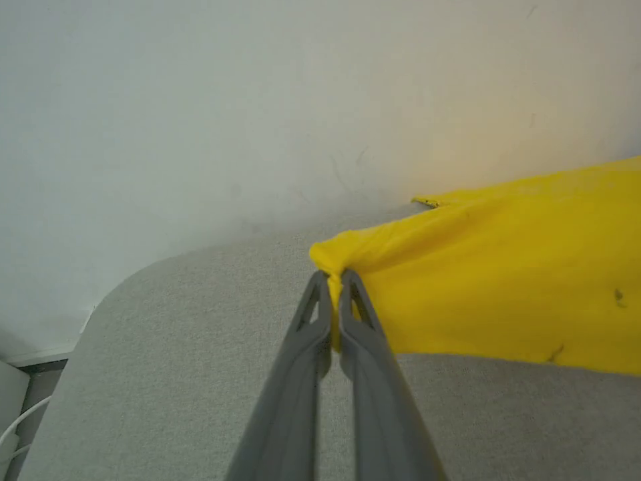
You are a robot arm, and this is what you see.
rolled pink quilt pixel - Not visible.
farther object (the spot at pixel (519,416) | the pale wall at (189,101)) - The pale wall at (189,101).
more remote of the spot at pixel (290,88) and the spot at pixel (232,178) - The spot at pixel (232,178).
